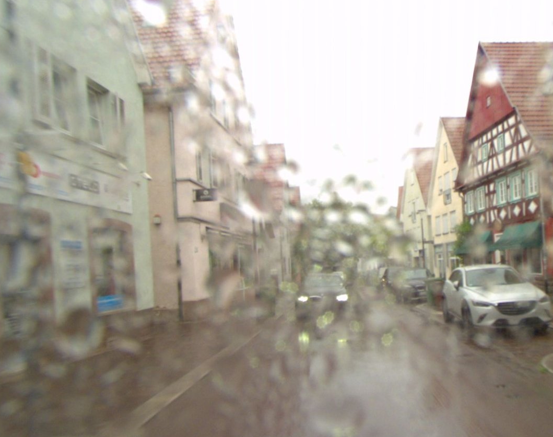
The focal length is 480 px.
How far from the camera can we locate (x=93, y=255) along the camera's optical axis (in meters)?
10.8

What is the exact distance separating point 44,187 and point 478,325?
8.52 meters

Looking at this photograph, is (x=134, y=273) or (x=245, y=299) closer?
(x=134, y=273)

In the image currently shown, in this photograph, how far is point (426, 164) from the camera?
4396 cm

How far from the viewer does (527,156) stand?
19893 mm

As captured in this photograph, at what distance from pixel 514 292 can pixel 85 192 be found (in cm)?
905

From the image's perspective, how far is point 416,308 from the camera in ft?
59.6

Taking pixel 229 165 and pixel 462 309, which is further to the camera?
pixel 229 165

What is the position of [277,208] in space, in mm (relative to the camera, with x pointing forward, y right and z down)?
(33174, 363, -582)

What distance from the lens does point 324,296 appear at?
15.1 m

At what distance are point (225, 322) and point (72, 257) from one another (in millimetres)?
6998

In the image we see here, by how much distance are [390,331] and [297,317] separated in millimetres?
4250

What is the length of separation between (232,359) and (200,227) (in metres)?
8.08

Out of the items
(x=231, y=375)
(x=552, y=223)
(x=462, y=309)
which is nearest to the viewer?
(x=231, y=375)

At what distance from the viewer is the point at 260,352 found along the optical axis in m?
9.76

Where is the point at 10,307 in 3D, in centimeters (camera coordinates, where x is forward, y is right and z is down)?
(437, -224, 79)

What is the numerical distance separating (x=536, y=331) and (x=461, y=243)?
1939 cm

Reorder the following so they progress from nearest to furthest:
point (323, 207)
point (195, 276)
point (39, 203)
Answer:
point (39, 203) → point (195, 276) → point (323, 207)

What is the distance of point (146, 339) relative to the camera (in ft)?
38.6

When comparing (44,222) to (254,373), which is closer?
(254,373)

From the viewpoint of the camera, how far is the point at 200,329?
559 inches

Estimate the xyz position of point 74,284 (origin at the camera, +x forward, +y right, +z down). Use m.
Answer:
(9.36, -3.68, 1.28)

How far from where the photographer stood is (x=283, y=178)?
3489 centimetres
